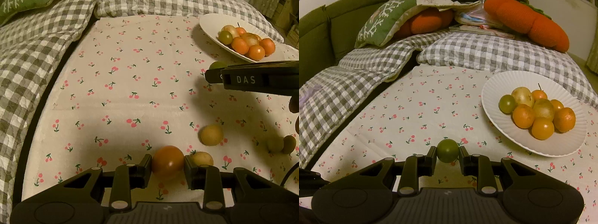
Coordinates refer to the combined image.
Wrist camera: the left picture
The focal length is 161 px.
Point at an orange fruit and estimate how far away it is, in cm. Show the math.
Position in the image: (168, 162)
Edges: (168, 145), (168, 178)
Size in the image = 178 - 145 = 33 px
True size ≈ 3.0 cm
Depth = focal length * true size / size in the image = 161 * 3.0 / 33 = 14.6 cm
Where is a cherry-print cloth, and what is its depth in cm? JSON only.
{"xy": [129, 78], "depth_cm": 23.6}
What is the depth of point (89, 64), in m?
0.246
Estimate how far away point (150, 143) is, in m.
0.188
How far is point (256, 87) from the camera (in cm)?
10.1
